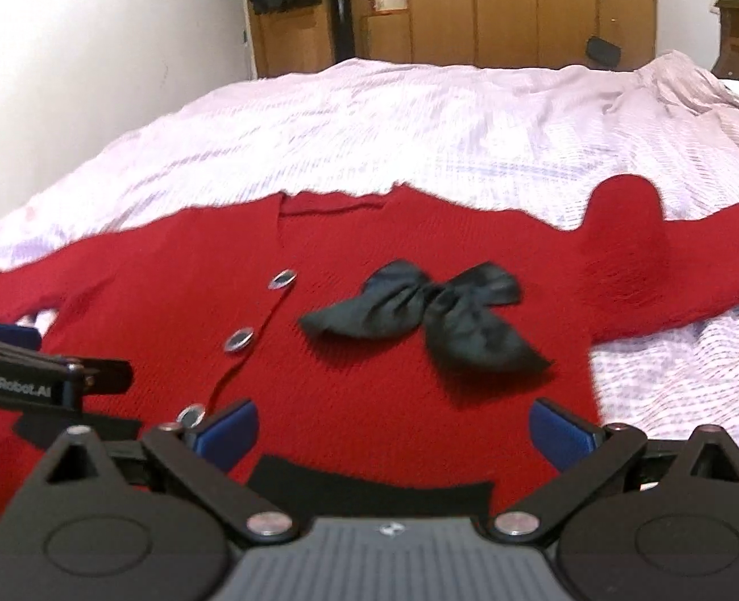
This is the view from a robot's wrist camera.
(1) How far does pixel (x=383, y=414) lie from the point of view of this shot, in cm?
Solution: 21.6
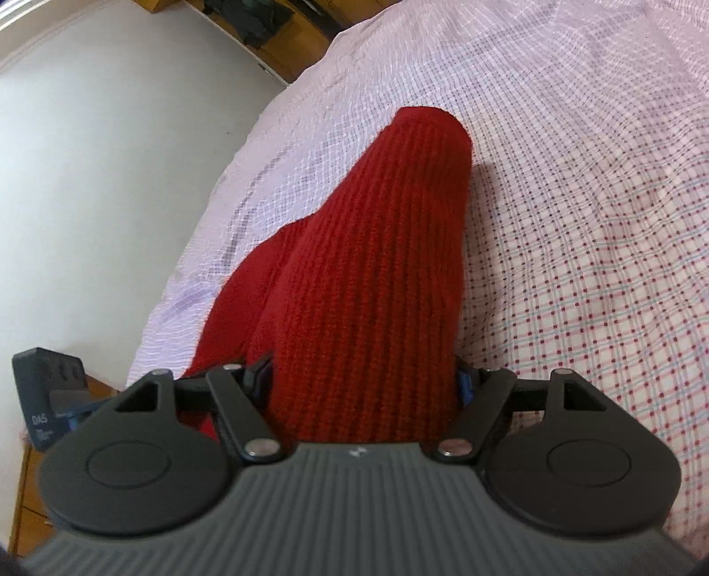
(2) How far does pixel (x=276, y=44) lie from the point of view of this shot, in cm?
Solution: 254.2
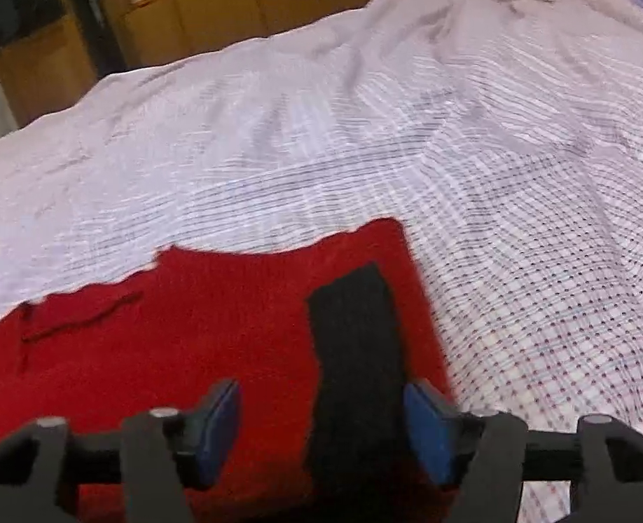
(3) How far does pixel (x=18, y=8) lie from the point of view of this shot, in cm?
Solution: 221.6
